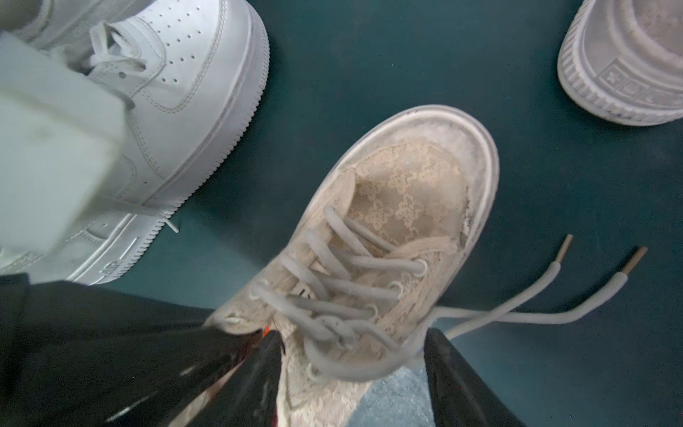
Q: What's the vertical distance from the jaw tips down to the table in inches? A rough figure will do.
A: 3 inches
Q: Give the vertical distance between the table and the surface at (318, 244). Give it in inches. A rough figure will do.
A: 3 inches
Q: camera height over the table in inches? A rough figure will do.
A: 7 inches
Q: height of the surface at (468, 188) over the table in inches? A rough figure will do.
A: 2 inches
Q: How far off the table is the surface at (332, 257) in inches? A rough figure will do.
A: 3 inches
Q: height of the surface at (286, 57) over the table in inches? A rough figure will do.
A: 0 inches
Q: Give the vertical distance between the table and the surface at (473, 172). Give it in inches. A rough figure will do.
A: 2 inches
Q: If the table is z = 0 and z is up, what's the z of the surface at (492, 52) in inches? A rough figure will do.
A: 0 inches
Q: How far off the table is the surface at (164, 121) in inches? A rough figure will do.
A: 2 inches
